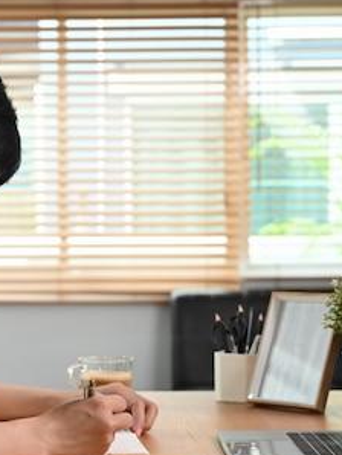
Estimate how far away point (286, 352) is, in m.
2.205
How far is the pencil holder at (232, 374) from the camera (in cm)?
228.5
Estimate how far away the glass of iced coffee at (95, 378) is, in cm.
205.7
